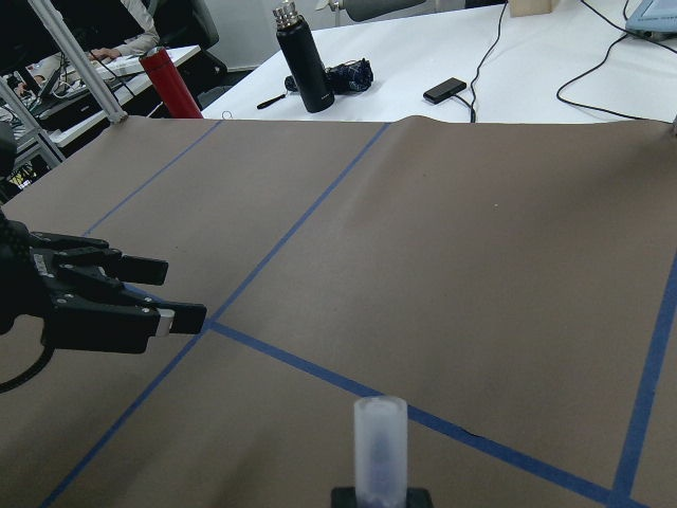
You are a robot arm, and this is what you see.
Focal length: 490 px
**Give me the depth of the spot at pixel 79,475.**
Approximately 17 inches.

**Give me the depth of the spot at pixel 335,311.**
Approximately 19 inches.

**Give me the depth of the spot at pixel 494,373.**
Approximately 15 inches.

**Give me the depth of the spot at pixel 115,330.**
Approximately 12 inches.

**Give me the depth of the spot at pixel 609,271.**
Approximately 16 inches.

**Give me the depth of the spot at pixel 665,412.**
Approximately 12 inches.

